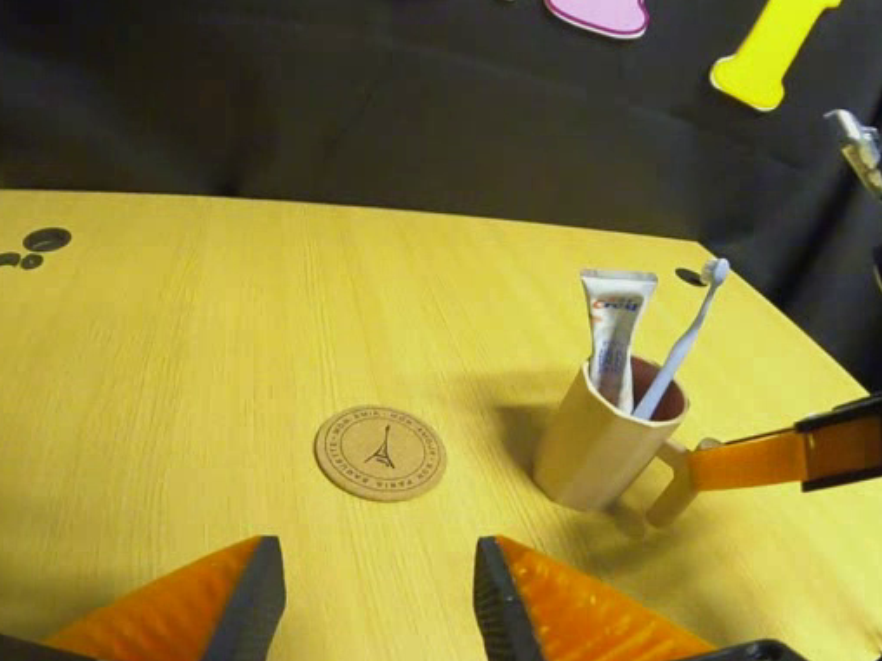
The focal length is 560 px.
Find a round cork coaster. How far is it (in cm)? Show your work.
Pixel: (381, 455)
Endpoints: (315, 453), (443, 453)
Size in the image = 443 - 315 = 128 px
True size ≈ 9.0 cm
Distance = focal length × true size / size in the image = 560 × 9.0 / 128 = 39.4 cm
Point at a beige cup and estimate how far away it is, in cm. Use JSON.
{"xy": [596, 446], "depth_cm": 33.3}
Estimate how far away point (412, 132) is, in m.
0.640
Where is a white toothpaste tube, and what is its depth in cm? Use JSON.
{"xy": [620, 290], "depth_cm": 32.9}
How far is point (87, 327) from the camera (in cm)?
42.2
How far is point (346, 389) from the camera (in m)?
0.429
